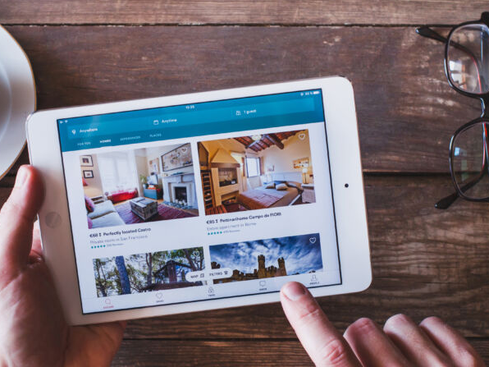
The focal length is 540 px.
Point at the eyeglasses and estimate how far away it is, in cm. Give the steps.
Position in the image: (481, 130)
Edge pixels: (468, 23), (477, 200)
Apparent span = √((477 − 468)² + (200 − 23)²) = 177 px
Real span ≈ 13.3 cm
Depth = focal length × real span / apparent span = 540 × 13.3 / 177 = 40.6 cm
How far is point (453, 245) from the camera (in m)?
0.409
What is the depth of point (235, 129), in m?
0.354
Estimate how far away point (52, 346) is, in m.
0.357
